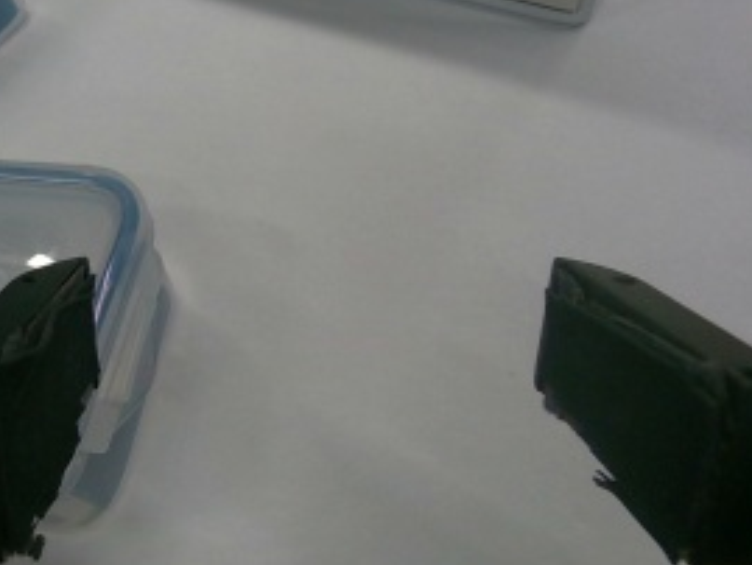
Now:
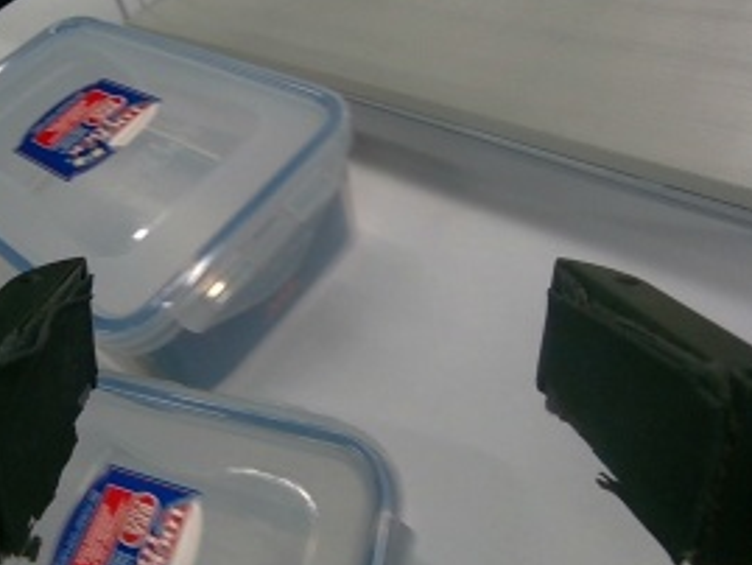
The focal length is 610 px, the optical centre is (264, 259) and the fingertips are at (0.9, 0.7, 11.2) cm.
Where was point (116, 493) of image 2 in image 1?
out of view
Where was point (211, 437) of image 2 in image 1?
out of view
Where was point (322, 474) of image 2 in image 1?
[71, 211]
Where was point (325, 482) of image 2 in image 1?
[74, 219]
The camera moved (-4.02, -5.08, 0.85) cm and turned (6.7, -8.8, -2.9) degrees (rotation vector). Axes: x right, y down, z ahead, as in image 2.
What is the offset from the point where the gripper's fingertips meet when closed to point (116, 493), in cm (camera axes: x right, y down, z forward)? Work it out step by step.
In image 1: out of view, so can't triangulate
Depth ≈ 16.5 cm
Right of the camera = (x - centre x) * depth / focal length = (116 - 264) * 16.5 / 610 = -4.0 cm
Down from the camera = (y - centre y) * depth / focal length = (493 - 259) * 16.5 / 610 = 6.3 cm
Offset = (right, down, depth) - fingertips = (-4.0, 6.3, 16.5) - (0.9, 0.7, 11.2) = (-4.9, 5.6, 5.3) cm
If I closed now, would that point be between the fingertips? no
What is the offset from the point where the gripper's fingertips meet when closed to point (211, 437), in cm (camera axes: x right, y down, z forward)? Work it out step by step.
In image 1: out of view, so can't triangulate
Depth ≈ 16.9 cm
Right of the camera = (x - centre x) * depth / focal length = (211 - 264) * 16.9 / 610 = -1.5 cm
Down from the camera = (y - centre y) * depth / focal length = (437 - 259) * 16.9 / 610 = 4.9 cm
Offset = (right, down, depth) - fingertips = (-1.5, 4.9, 16.9) - (0.9, 0.7, 11.2) = (-2.4, 4.2, 5.7) cm
If I closed now, would that point be between the fingertips? no
